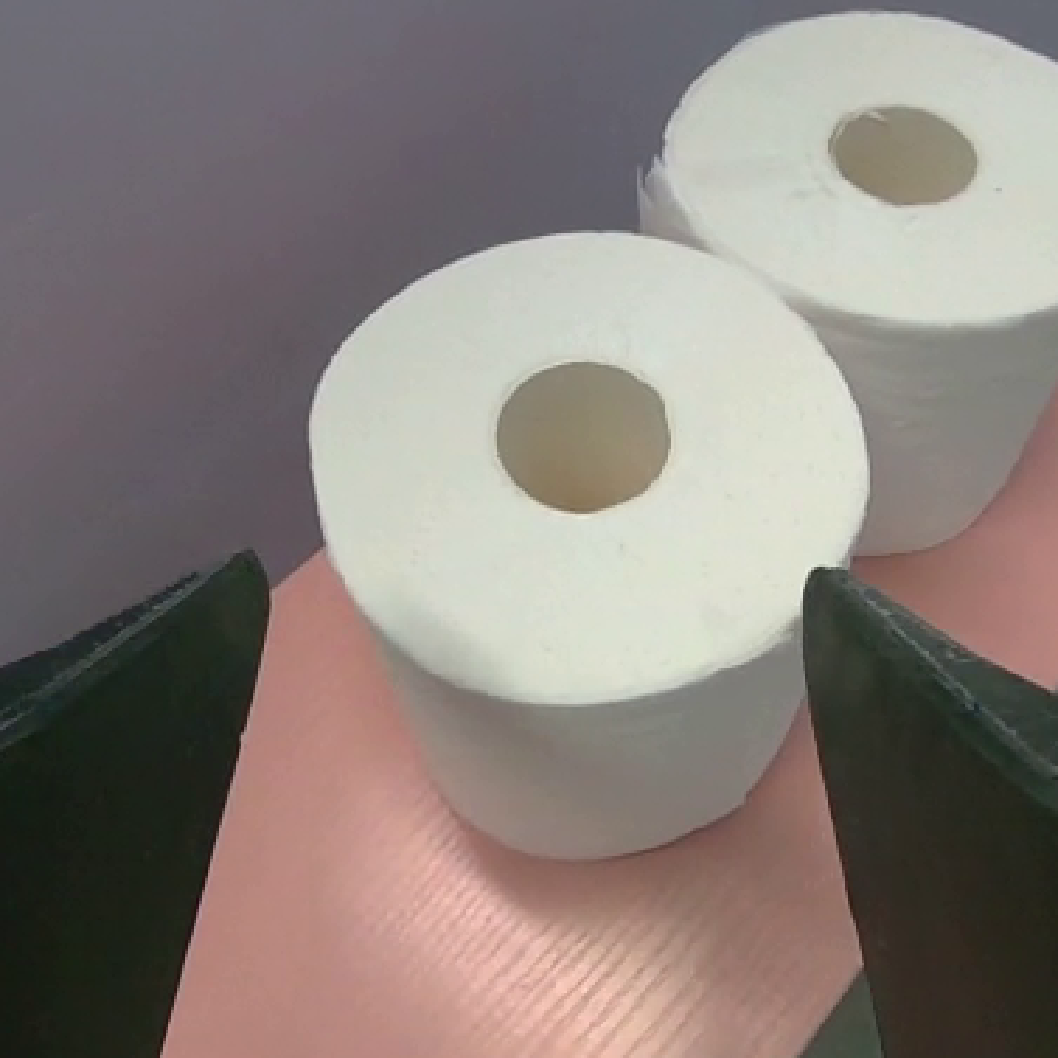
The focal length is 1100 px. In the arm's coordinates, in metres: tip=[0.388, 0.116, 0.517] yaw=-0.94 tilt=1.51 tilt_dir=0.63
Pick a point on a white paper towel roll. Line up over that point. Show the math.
White paper towel roll: pixel (587, 447)
Going straight down, the gripper lands at: (535, 731)
Offset right in the image ≈ 0.009 m
Offset up in the image ≈ 0.065 m
Image right, in the arm's axes = (cos(yaw), sin(yaw)) = (cos(-0.94), sin(-0.94)) = (0.590, -0.808)
Image up, in the arm's axes = (-sin(yaw), cos(yaw)) = (0.808, 0.590)
Move = offset right × image right + offset up × image up = 0.009 × (0.590, -0.808) + 0.065 × (0.808, 0.590) = (0.058, 0.031) m
Target = tip + move = (0.388, 0.116) + (0.058, 0.031) = (0.446, 0.147) m
Distance to move = √(0.058² + 0.031²) = 0.066 m
Already lined up (within 0.02 m)? 0.066 ≥ 0.02, so no
